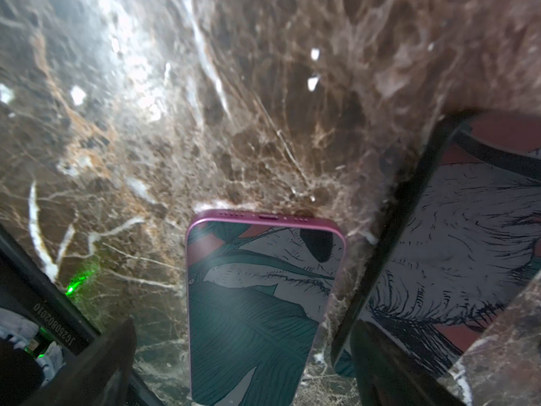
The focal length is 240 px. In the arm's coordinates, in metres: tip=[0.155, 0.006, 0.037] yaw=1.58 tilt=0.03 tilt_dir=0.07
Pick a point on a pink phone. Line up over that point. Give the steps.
Pink phone: at (262, 261)
Spot straight below the gripper: (241, 280)
Offset right in the image ≈ 0.010 m
Offset up in the image ≈ 0.013 m
Image right, in the arm's axes = (cos(yaw), sin(yaw)) = (cos(1.58), sin(1.58)) = (-0.009, 1.000)
Image up, in the arm's axes = (-sin(yaw), cos(yaw)) = (-1.000, -0.009)
Move = offset right · image right + offset up · image up = 0.010 · (-0.009, 1.000) + 0.013 · (-1.000, -0.009) = (-0.013, 0.010) m
New position = tip + move = (0.155, 0.006) + (-0.013, 0.010) = (0.142, 0.016) m
Length of the move = √((-0.013)² + 0.010²) = 0.016 m
Lined up already (within 0.02 m)? 0.016 < 0.02, so yes
